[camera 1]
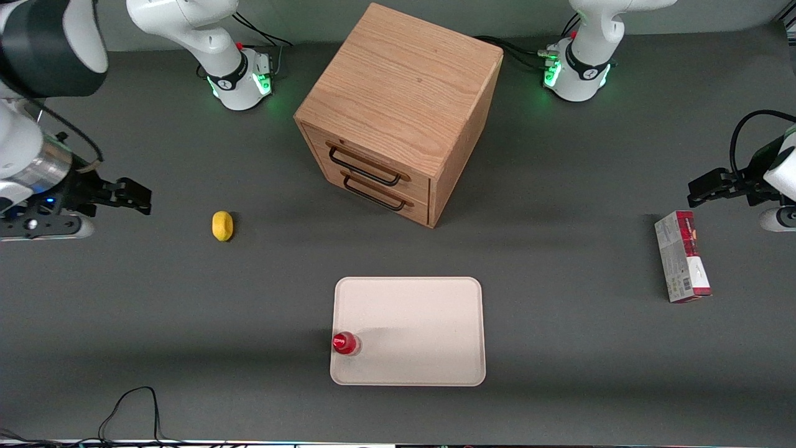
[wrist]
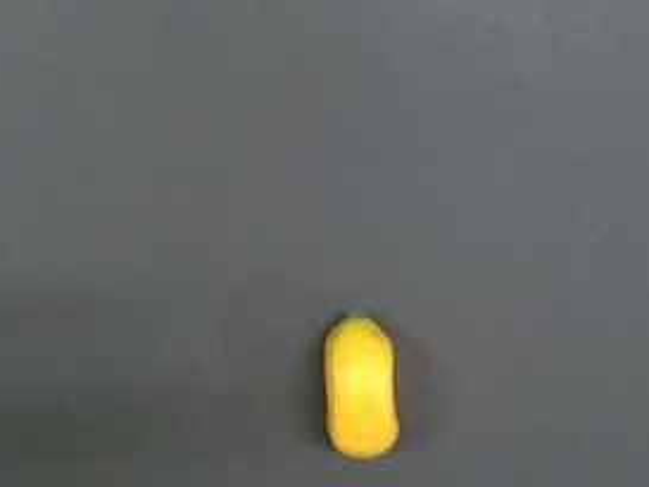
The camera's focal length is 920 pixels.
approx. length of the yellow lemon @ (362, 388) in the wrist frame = 8.6 centimeters
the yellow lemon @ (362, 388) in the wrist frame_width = 4.3 centimeters
